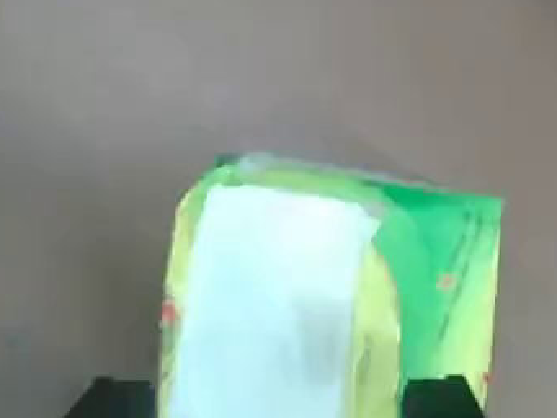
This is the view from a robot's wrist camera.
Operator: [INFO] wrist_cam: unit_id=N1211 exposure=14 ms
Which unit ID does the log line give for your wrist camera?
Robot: N1211
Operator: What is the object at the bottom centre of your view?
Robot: It is a green and yellow package with a white panel on its front.
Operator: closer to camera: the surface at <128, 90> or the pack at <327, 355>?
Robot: the pack at <327, 355>
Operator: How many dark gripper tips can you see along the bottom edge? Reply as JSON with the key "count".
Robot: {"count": 2}
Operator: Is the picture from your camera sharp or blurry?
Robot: It is blurry, with soft edges and no readable print.
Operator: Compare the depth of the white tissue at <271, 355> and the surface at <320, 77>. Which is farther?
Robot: the surface at <320, 77>
